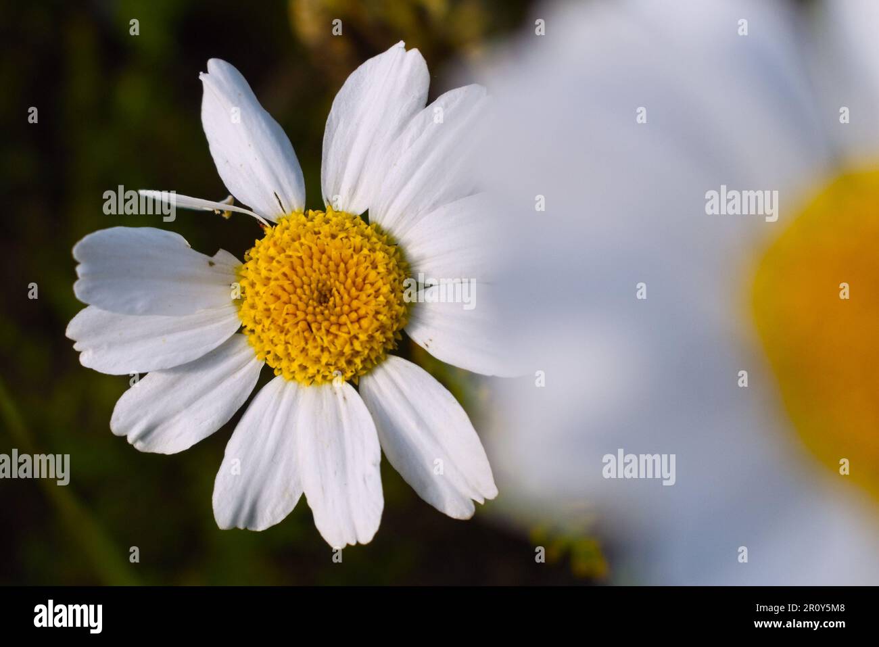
Prompt: How broad is the white daisy flower at pixel x=310, y=306? Tell me briefly.
Response: I'd put it at 3.6 cm.

Prompt: How far should the jaws open to grab the daisy flower disc florets at pixel x=324, y=296? Tell me briefly.
Response: Looks like 1.3 cm.

